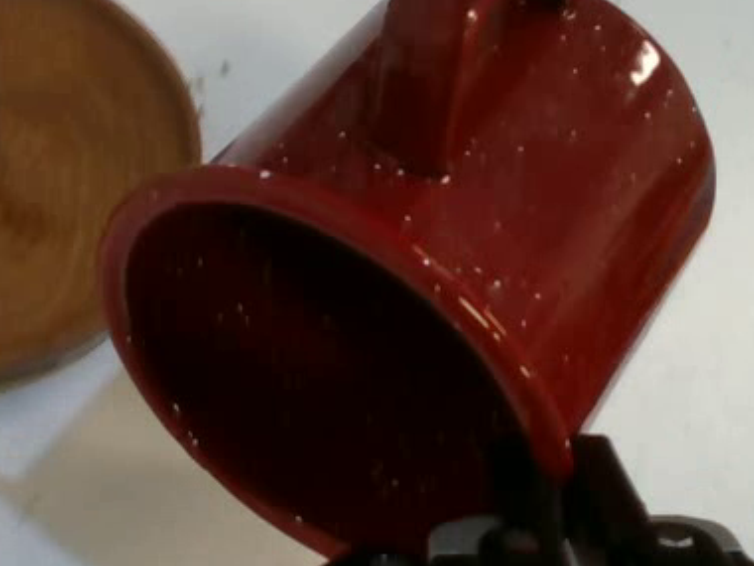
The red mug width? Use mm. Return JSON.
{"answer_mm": 66}
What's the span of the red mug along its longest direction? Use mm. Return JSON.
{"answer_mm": 109}
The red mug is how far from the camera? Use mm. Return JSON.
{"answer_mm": 161}
